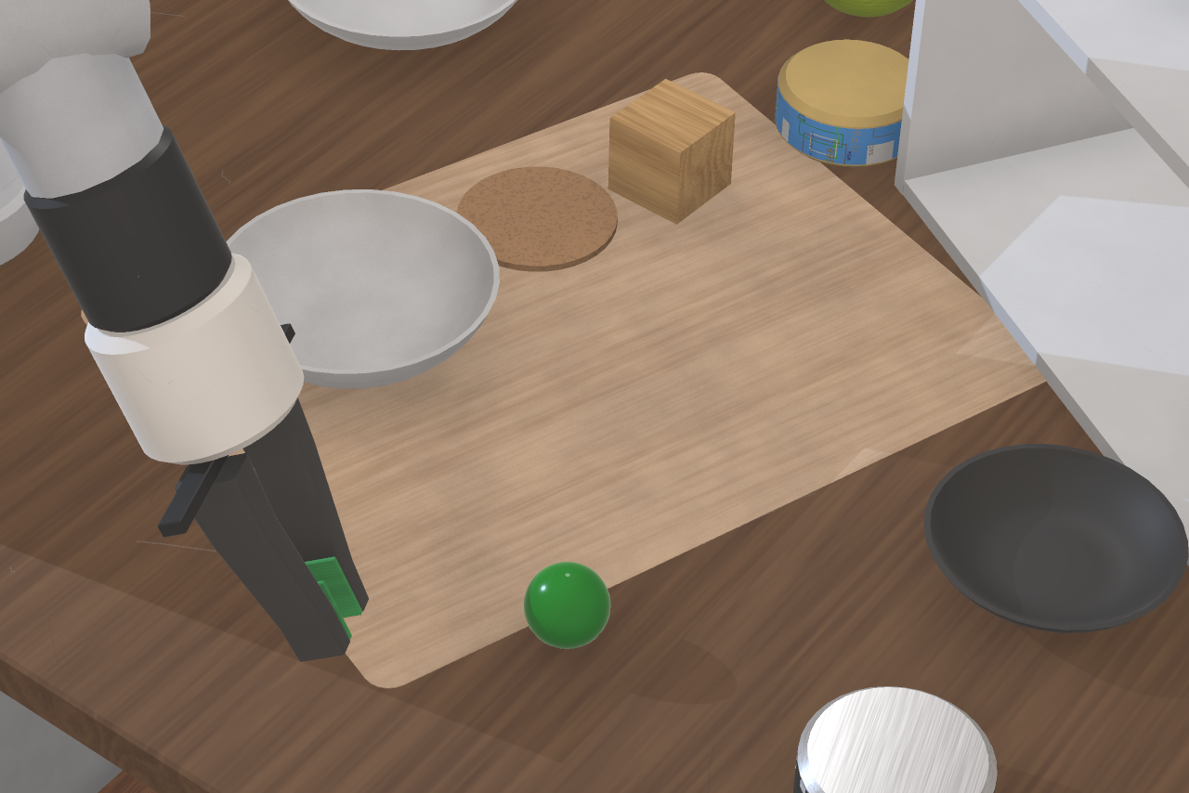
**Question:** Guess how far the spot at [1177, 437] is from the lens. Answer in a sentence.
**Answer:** The depth is 1.27 m.

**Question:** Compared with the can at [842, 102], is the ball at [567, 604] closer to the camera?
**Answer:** Yes

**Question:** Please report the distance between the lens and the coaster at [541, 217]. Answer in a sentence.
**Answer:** Its depth is about 1.40 m.

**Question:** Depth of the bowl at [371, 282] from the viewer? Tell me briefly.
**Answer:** About 1.36 m.

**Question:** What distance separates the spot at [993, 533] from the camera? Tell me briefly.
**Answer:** About 1.23 m.

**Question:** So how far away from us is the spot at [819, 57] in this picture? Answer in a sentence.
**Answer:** It's about 1.47 m away.

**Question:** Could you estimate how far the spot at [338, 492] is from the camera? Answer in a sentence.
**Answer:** It's about 1.25 m away.

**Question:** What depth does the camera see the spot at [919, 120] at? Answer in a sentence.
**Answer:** The camera is 1.40 m from the spot at [919, 120].

